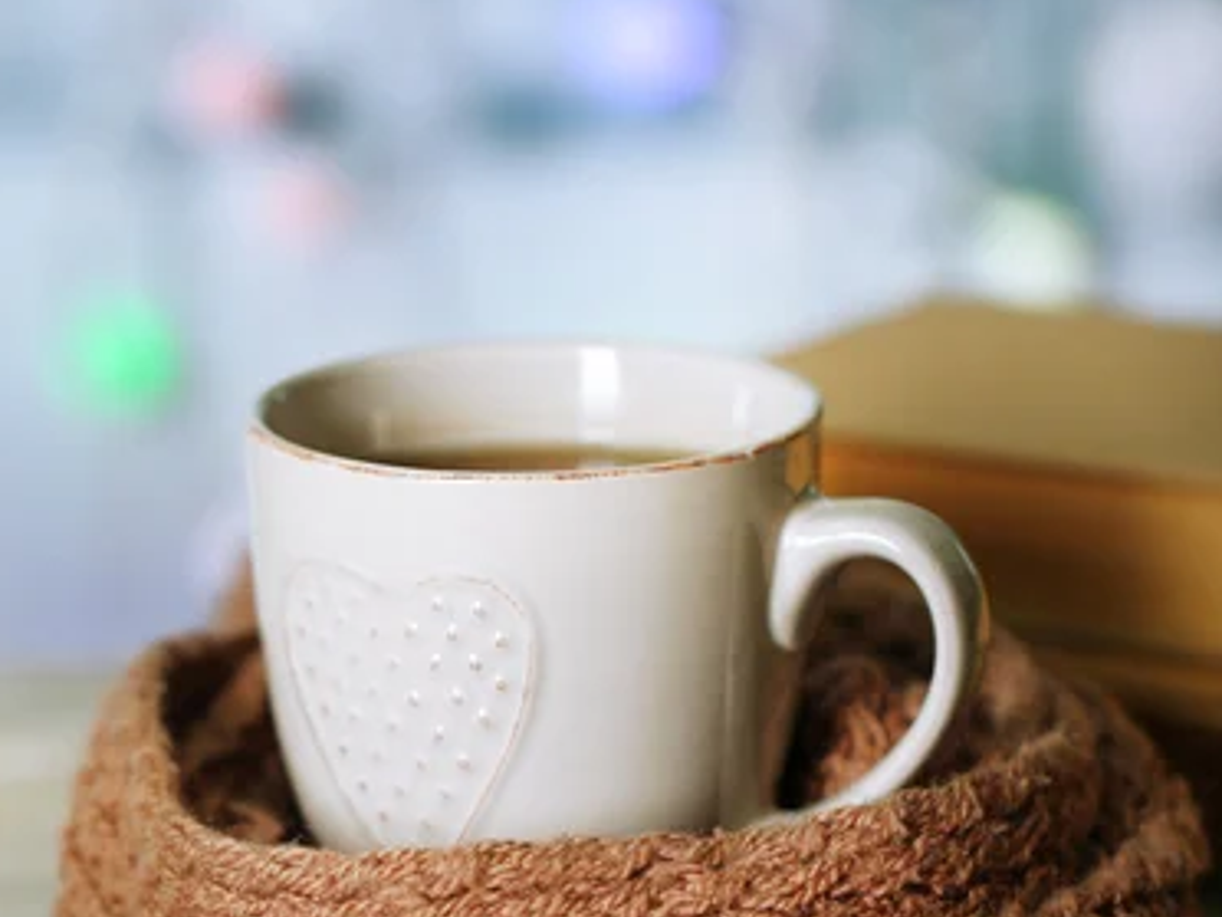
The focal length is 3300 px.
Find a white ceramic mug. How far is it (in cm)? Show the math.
Pixel: (560, 593)
Endpoints: (257, 593), (980, 593)
Apparent size = 980 - 257 = 723 px
True size ≈ 11.1 cm
Depth = focal length · true size / apparent size = 3300 · 11.1 / 723 = 50.7 cm
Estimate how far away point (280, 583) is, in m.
0.521
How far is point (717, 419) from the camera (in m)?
0.559
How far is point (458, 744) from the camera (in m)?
0.505
